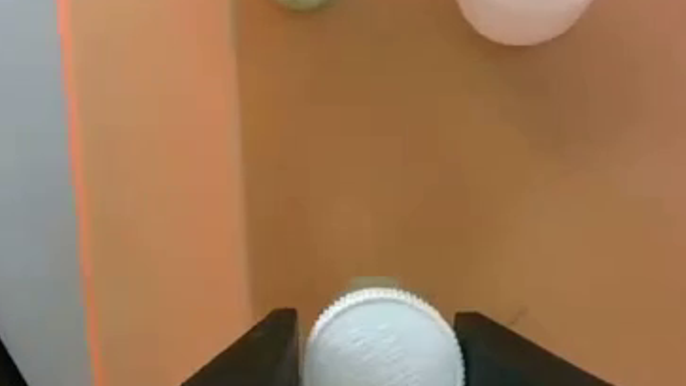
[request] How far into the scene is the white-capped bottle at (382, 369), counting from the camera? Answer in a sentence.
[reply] From the viewpoint of this photo, the white-capped bottle at (382, 369) is 92 millimeters away.
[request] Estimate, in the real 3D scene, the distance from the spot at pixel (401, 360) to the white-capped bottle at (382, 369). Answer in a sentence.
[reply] Measured in 3D, the distance from the spot at pixel (401, 360) to the white-capped bottle at (382, 369) is 3 millimeters.
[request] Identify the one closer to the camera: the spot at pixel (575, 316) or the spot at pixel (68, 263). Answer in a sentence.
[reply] Looking at the spot at pixel (575, 316) and the spot at pixel (68, 263), the camera sits closer to the spot at pixel (575, 316).
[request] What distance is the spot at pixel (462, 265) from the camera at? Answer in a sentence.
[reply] The range from the camera to the spot at pixel (462, 265) is 167 millimeters.
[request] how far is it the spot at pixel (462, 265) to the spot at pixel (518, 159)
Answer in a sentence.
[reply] A straight line from the spot at pixel (462, 265) to the spot at pixel (518, 159) would be 32 millimeters long.
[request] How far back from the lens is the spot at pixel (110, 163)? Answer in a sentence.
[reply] From where the picture was taken, the spot at pixel (110, 163) is about 186 millimeters away.
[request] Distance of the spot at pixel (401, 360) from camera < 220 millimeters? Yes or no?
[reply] Yes
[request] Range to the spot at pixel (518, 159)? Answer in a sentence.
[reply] The distance from the camera to the spot at pixel (518, 159) comes out to 163 millimeters.
